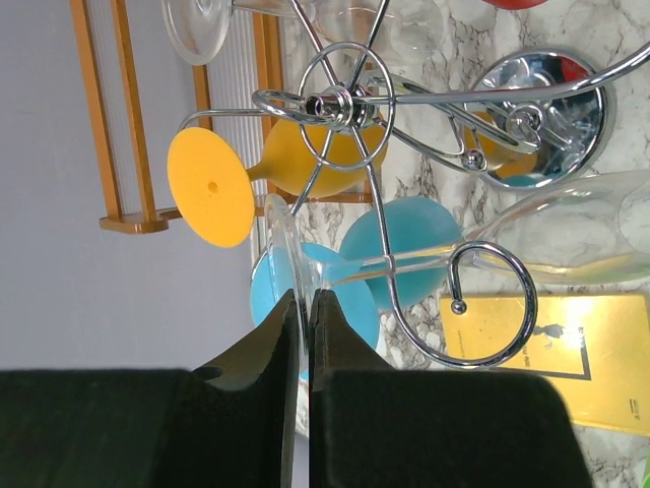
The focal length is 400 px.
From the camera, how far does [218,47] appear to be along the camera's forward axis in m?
0.214

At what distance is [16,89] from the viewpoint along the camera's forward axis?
47.4cm

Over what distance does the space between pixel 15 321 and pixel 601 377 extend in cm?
69.6

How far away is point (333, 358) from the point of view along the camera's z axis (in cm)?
8.3

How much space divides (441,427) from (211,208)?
9.41 inches

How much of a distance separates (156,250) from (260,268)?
1.615 ft

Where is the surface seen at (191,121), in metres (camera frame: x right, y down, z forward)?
(-0.083, -0.077, 0.238)

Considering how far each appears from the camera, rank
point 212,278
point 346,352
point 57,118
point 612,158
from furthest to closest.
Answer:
1. point 212,278
2. point 57,118
3. point 612,158
4. point 346,352

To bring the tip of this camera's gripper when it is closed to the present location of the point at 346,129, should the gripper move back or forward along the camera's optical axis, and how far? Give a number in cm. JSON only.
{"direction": "forward", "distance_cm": 4.1}

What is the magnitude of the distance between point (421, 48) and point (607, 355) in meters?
0.396

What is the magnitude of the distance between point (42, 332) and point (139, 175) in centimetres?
30.6

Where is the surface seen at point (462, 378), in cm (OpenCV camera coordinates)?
(1.1, 1.1, 3.3)

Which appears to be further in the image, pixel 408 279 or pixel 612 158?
pixel 612 158

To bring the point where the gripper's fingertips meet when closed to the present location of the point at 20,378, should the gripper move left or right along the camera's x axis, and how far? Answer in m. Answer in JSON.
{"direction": "left", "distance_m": 0.019}

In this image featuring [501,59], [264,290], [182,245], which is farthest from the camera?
[182,245]

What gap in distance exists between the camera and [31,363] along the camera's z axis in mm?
524

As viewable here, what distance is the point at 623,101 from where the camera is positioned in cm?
36.6

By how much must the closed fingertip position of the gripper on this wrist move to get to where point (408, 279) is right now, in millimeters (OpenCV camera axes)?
(61, 1, 119)

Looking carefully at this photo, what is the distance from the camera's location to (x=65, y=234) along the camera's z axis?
1.751 feet

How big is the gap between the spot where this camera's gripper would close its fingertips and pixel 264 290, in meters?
0.062

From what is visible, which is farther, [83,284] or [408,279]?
[83,284]

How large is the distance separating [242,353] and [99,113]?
1.450ft

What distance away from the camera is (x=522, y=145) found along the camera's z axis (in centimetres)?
32.2

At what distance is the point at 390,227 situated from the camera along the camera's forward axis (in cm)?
27.9

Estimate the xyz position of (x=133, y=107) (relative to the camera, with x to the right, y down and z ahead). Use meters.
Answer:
(-0.183, -0.133, 0.371)

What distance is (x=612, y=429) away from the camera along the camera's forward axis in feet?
1.384
